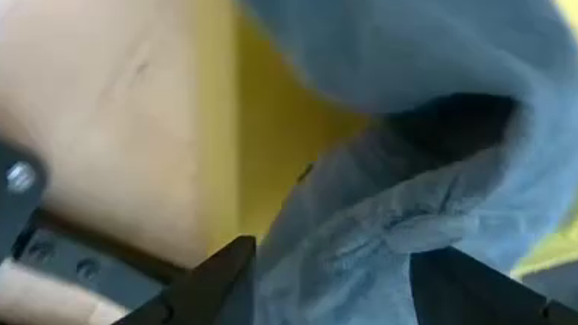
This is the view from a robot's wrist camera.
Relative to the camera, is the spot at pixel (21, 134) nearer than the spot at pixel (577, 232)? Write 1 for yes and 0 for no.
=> 1
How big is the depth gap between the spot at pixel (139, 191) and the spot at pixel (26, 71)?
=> 35 millimeters.
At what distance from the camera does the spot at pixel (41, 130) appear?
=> 198 millimeters.
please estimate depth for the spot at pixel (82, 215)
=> 214 millimeters.
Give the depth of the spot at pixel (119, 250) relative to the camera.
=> 224 millimeters.
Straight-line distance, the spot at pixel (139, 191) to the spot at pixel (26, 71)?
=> 70 millimeters.
